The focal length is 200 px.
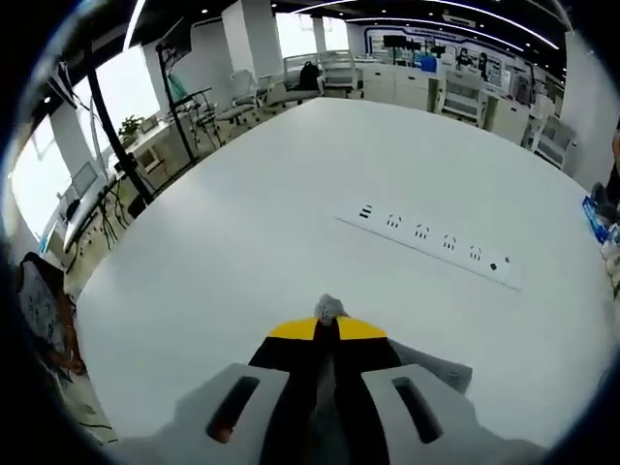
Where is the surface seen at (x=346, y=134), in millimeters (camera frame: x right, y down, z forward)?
(64, -233, 478)

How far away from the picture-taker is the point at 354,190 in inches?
12.83

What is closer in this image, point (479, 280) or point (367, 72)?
point (479, 280)

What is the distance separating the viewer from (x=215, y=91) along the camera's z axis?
3.20 m

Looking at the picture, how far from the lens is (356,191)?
32.4 cm

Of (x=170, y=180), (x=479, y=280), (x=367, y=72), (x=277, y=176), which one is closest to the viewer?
(x=479, y=280)

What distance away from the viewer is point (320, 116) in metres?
0.59

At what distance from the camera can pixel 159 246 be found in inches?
11.61

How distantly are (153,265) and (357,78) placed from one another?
2.69 meters

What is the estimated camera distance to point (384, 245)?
249 millimetres

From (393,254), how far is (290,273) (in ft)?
0.42

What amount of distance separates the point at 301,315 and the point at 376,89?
257.4cm

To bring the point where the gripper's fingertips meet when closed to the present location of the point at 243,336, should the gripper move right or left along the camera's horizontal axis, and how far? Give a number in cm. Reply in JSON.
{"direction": "left", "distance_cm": 9.5}

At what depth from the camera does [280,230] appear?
28.7 centimetres

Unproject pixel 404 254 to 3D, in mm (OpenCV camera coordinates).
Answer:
(103, 34, 236)

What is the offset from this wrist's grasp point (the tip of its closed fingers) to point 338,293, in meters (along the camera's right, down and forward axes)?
(0.008, 0.017, 0.087)

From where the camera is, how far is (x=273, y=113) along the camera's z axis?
10.036 feet

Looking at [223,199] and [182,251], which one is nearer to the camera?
[182,251]

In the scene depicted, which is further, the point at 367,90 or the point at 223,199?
the point at 367,90

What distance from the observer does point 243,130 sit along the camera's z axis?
2691 millimetres

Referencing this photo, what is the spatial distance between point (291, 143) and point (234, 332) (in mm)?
430

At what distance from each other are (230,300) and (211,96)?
4.63 meters

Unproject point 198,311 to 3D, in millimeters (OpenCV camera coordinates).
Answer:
(-155, 107, 210)

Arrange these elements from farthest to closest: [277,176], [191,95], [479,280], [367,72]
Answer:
[367,72], [191,95], [277,176], [479,280]

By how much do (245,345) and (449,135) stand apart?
0.65m

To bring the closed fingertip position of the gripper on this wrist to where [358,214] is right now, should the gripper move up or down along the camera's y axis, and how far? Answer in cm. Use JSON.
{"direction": "up", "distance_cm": 7.3}

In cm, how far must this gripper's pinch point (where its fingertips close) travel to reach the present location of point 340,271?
10.5
